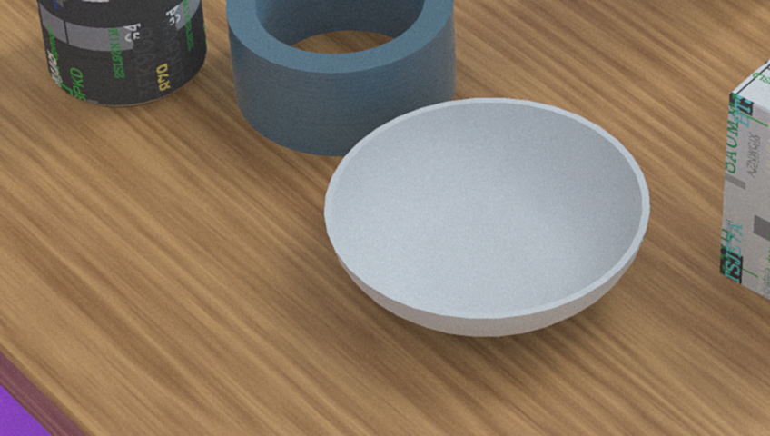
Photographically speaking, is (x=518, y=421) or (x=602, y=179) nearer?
(x=518, y=421)

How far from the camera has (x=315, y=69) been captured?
1130 millimetres

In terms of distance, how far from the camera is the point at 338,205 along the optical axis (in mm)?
1093

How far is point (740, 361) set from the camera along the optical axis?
1057 millimetres

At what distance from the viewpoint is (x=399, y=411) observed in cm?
104.6

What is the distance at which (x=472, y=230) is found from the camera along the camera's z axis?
1116mm

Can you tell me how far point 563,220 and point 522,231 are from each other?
0.060 ft

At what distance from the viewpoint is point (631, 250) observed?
3.463ft

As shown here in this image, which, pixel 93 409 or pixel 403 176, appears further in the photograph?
pixel 403 176

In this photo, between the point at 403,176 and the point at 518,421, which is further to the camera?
the point at 403,176

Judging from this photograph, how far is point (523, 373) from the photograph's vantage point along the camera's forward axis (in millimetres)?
1058

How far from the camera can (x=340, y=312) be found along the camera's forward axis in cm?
108.9

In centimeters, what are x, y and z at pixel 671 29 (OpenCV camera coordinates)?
(13.3, -8.7, 121.4)

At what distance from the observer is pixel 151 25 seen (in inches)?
45.67

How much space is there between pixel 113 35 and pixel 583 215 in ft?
0.735

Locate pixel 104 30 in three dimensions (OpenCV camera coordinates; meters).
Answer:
(-0.124, -0.083, 1.156)

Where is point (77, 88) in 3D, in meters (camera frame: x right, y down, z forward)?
(-0.139, -0.059, 1.186)

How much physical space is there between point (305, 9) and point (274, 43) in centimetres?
7.0

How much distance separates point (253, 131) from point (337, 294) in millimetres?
113

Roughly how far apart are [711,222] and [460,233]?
10.7cm

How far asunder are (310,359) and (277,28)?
7.81 inches
